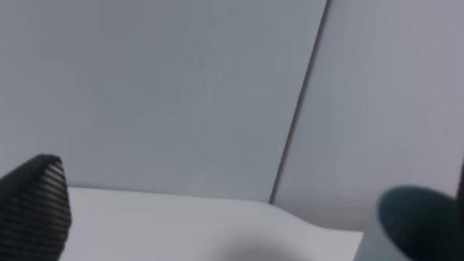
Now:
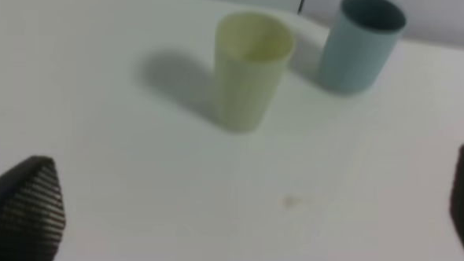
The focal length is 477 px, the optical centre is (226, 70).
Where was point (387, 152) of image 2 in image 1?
out of view
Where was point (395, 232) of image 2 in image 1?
out of view
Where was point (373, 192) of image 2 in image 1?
out of view
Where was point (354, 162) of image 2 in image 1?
out of view
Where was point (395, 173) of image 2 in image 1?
out of view
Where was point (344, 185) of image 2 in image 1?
out of view
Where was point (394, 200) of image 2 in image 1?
out of view
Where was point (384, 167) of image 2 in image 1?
out of view
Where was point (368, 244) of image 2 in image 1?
out of view
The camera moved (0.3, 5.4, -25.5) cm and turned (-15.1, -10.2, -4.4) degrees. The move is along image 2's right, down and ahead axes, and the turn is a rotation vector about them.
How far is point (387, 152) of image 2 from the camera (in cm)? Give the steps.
Same point in image 1: out of view, so can't triangulate
Depth by eye ≈ 45.8 cm
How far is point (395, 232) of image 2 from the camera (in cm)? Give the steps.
Same point in image 1: out of view, so can't triangulate
Depth by eye ≈ 39.0 cm
